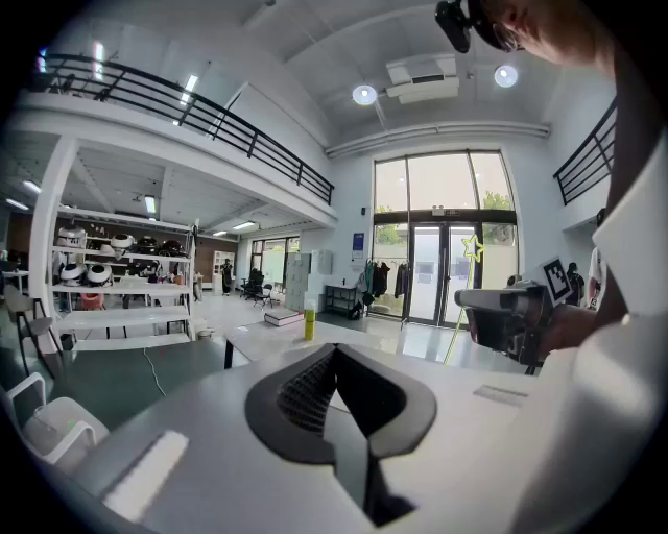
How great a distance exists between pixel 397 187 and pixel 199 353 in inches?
209.68

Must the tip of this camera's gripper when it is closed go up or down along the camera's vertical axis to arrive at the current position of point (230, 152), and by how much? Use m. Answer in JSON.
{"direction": "up", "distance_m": 1.739}

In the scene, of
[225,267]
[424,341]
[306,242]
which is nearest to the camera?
[424,341]

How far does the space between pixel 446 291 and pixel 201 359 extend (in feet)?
15.04

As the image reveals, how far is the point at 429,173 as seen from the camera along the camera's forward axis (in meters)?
3.36

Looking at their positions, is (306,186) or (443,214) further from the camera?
(306,186)

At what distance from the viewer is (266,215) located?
4273mm

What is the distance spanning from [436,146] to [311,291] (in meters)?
5.08

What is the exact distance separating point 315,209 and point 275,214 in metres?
1.35

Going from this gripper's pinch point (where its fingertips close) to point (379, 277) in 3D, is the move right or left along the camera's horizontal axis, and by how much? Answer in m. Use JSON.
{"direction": "right", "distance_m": 1.043}

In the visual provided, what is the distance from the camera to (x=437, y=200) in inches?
128.18

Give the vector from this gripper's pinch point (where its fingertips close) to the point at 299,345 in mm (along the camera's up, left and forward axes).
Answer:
(-381, 193, 689)

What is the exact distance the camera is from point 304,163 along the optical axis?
3.38m

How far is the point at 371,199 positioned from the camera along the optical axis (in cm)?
391.0

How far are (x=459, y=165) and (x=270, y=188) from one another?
14.725 feet

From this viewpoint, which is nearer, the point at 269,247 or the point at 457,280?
the point at 457,280

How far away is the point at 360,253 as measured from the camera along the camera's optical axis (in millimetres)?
3959

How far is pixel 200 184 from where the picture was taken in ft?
7.68

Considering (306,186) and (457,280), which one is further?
(306,186)

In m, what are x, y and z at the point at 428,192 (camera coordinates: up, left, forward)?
(1.861, -2.388, 3.382)

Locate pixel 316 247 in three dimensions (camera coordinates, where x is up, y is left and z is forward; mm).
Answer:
(571, 489, 4707)

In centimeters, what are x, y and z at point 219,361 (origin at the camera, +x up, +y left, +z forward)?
(-121.5, 144.5, 157.7)

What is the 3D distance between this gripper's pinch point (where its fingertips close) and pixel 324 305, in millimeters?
4109

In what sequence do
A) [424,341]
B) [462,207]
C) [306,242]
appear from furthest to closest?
[306,242]
[462,207]
[424,341]

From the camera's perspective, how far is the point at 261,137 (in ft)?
7.96

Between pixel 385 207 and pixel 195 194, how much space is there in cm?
466.4

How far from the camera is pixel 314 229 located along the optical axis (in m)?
4.79
